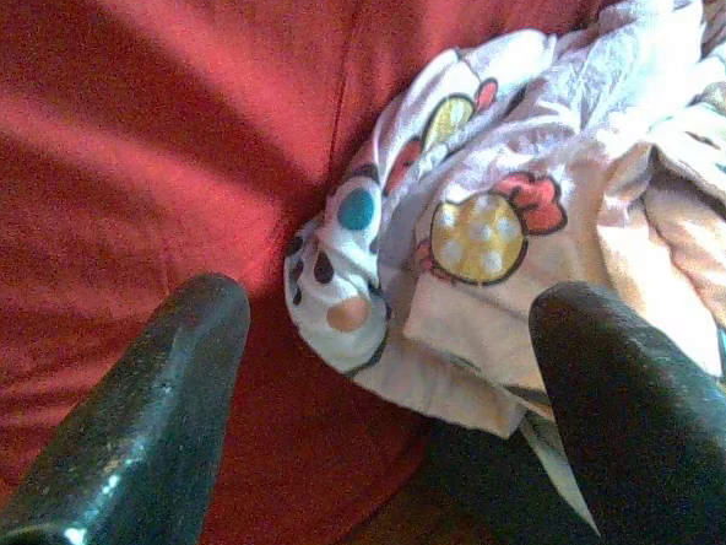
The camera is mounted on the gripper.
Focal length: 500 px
(1) How far is the spot at (44, 403) from where the picture was taken? Tell me briefly.
Solution: From where the picture was taken, the spot at (44, 403) is about 23.0 cm away.
(2) Could you estimate how far the spot at (576, 82) is from the camera? Tell me briefly.
Solution: Measured from the camera, the spot at (576, 82) is 34.7 cm away.
(3) Looking at this photo, what's the depth of the spot at (629, 166)? Tell me briefly.
Solution: In camera coordinates, the spot at (629, 166) has a depth of 26.5 cm.
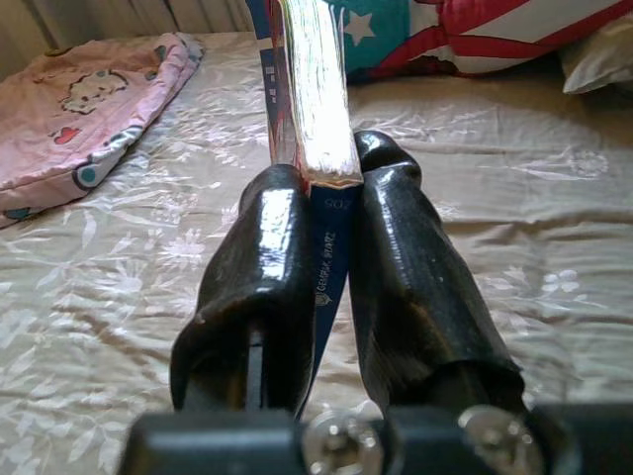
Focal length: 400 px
(4) How far is the spot at (93, 300) from where the picture was taken? Tell me briefly.
Solution: From where the picture was taken, the spot at (93, 300) is about 54.7 cm away.
(5) Could you estimate how far the spot at (176, 145) is from the camera? Tell me briefly.
Solution: Measured from the camera, the spot at (176, 145) is 81.0 cm away.
(6) Looking at this photo, what's the depth of the spot at (191, 63)? Tell me briefly.
Solution: In camera coordinates, the spot at (191, 63) has a depth of 102.1 cm.
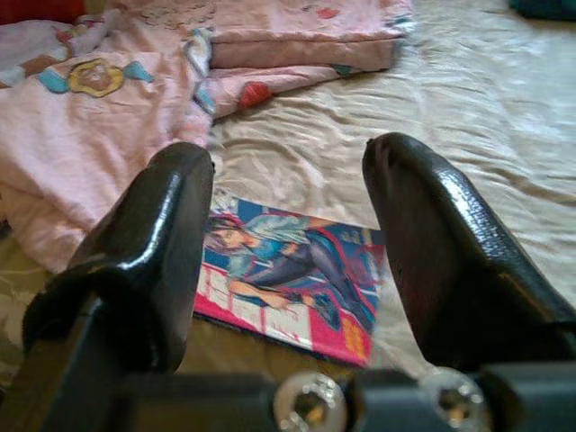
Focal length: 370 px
(7) How far is the spot at (8, 286) from where the picture was taken? Tell me briefly.
Solution: From where the picture was taken, the spot at (8, 286) is about 34.0 cm away.
(8) Could you estimate how far the spot at (436, 53) is from the camera? Tell me briefly.
Solution: Measured from the camera, the spot at (436, 53) is 72.0 cm away.
(9) Looking at this photo, what's the depth of the spot at (299, 202)? Tell me briefly.
Solution: In camera coordinates, the spot at (299, 202) has a depth of 42.8 cm.
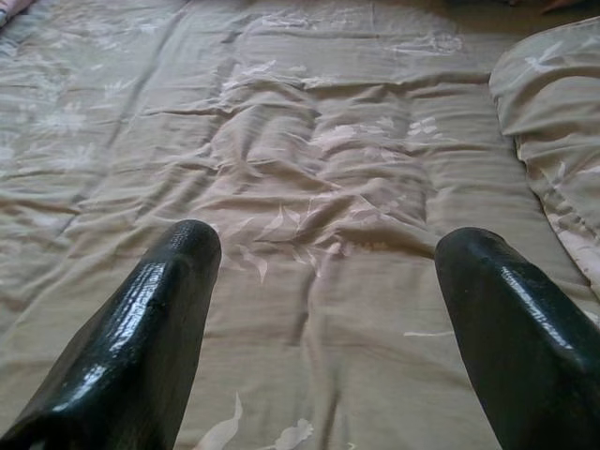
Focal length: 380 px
(10) How far is the spot at (493, 337) from where the picture was taken? Tell me briefly.
Solution: From where the picture was taken, the spot at (493, 337) is about 7.5 cm away.
(11) Could you estimate how far the spot at (139, 36) is from the camera? Tell me briefly.
Solution: Measured from the camera, the spot at (139, 36) is 70.7 cm away.
(12) Looking at this photo, what's the depth of the spot at (341, 145)? Tell me briefly.
Solution: In camera coordinates, the spot at (341, 145) has a depth of 48.7 cm.
